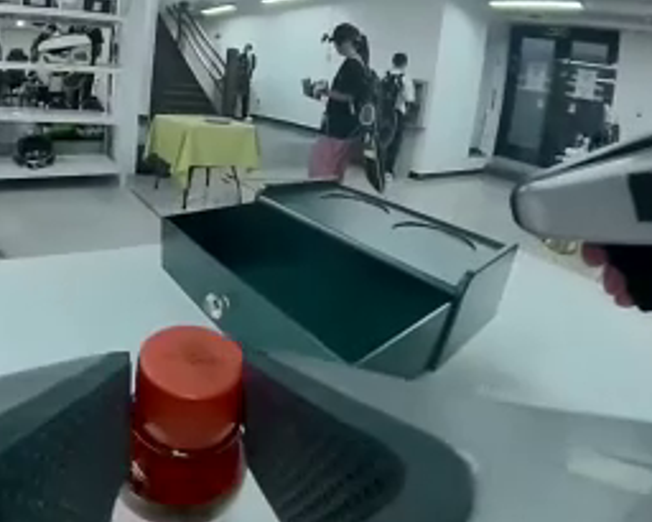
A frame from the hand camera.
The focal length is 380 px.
**Measure the spot at (x=49, y=59) to the spot at (x=541, y=161), straight line.
(A) 4.25 metres
(B) 11.47 metres
(C) 6.99 metres**
C

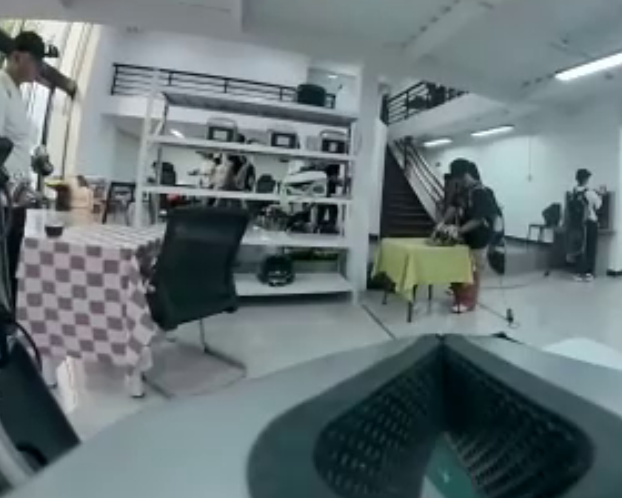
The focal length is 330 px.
**Measure the spot at (x=443, y=305) to the spot at (x=187, y=21), straight line.
(A) 3.94 metres
(B) 5.76 metres**
A

